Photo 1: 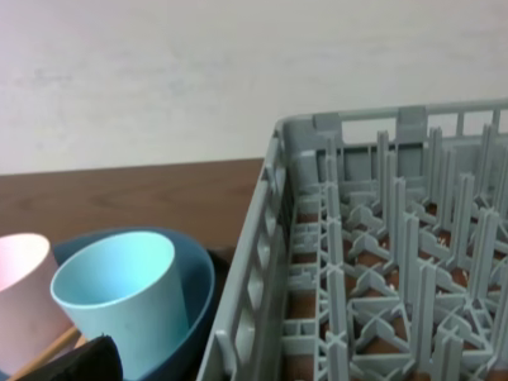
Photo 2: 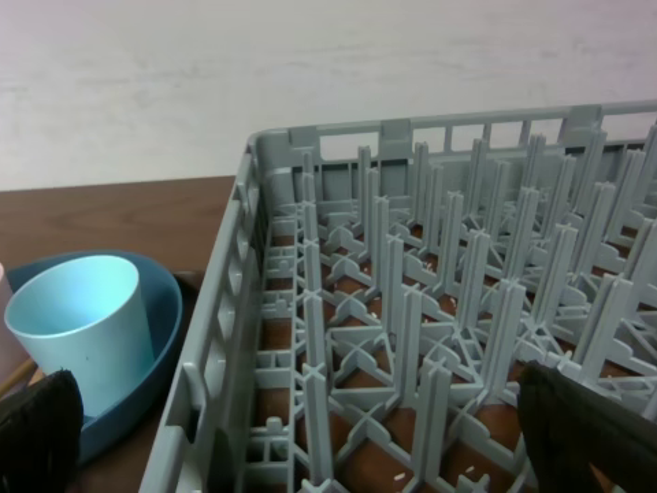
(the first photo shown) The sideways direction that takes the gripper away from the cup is right.
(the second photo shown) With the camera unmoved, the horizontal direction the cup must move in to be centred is right.
